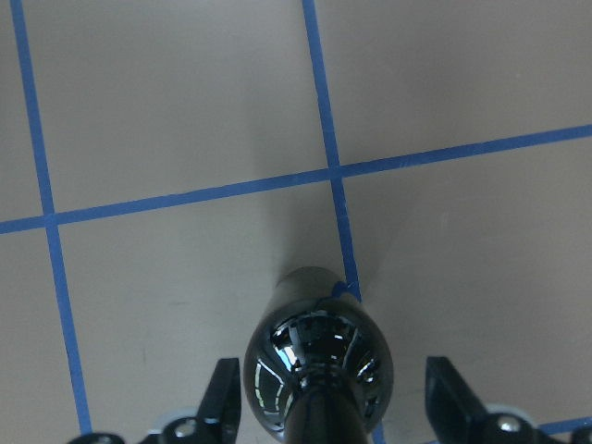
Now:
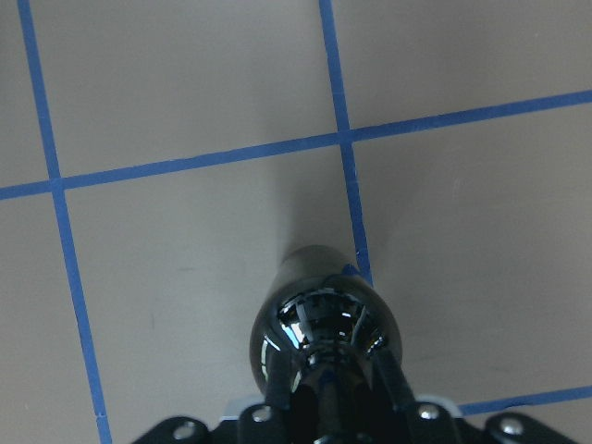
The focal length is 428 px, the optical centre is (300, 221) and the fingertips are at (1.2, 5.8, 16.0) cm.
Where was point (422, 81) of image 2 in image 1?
[408, 120]
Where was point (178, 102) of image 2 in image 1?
[171, 140]
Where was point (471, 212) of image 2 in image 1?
[459, 245]
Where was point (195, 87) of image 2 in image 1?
[189, 126]
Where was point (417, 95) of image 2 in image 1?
[404, 133]
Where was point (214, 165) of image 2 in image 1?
[207, 200]
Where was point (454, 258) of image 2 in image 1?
[444, 290]
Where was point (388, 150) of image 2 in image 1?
[377, 185]
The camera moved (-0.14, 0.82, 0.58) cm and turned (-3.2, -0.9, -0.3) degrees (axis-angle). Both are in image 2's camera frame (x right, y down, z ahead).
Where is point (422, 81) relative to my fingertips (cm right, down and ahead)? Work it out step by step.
In image 1: (408, 120)
Lens distortion: small, but there's too little parallax to triangulate reliably
Estimated depth ≈ 34.0 cm
Right of the camera = (x - centre x) · depth / focal length = (422 - 300) · 34.0 / 428 = 9.7 cm
Down from the camera = (y - centre y) · depth / focal length = (81 - 221) · 34.0 / 428 = -11.1 cm
Offset = (right, down, depth) - fingertips = (9.7, -11.1, 34.0) - (1.2, 5.8, 16.0) = (8.5, -16.9, 18.0) cm
If I closed now, would that point be between the fingertips? no
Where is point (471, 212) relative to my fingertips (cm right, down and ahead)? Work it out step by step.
In image 1: (459, 245)
Lens distortion: small
Corrected for the turn = (459, 245) rotated by (3.2, 0.9, 0.3) degrees = (466, 222)
Shift in y = 222 - 212 = 10 px
Pixels from centre = 222 - 221 = 1 px
Depth = (focal length · move down - pixels from centre · move ahead) / shift = (428 · 0.82 - 1 · 0.58) / 10 = (350.96 - 0.58) / 10 = 350.38 / 10 = 35.0 cm
Right of the camera = (x - centre x) · depth / focal length = (471 - 300) · 35.0 / 428 = 14.0 cm
Down from the camera = (y - centre y) · depth / focal length = (212 - 221) · 35.0 / 428 = -0.7 cm
Offset = (right, down, depth) - fingertips = (14.0, -0.7, 35.0) - (1.2, 5.8, 16.0) = (12.8, -6.5, 19.0) cm
If I closed now, would that point be between the fingertips? no
